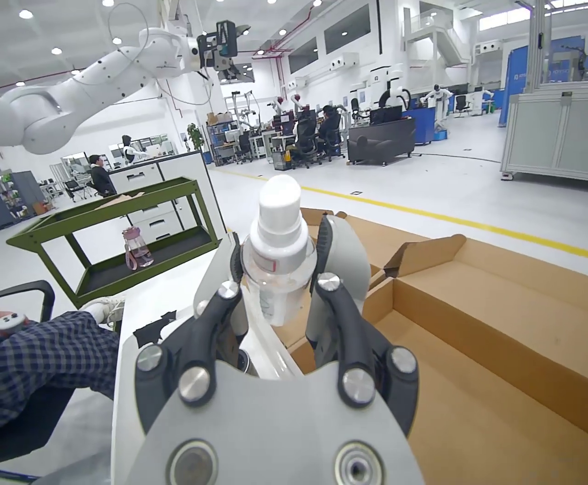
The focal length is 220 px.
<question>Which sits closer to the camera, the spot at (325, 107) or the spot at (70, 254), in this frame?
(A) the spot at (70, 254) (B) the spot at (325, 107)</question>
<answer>(A) the spot at (70, 254)</answer>
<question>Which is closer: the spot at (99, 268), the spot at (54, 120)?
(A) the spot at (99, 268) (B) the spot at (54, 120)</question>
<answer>(B) the spot at (54, 120)</answer>
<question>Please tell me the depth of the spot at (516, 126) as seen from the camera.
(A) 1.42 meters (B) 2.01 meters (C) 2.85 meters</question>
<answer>(B) 2.01 meters</answer>
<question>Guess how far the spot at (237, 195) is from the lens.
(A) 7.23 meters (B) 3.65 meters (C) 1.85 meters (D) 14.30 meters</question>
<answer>(B) 3.65 meters</answer>
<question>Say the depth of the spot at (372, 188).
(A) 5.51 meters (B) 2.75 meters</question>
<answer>(B) 2.75 meters</answer>
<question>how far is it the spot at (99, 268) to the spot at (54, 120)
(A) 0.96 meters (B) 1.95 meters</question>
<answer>(A) 0.96 meters</answer>
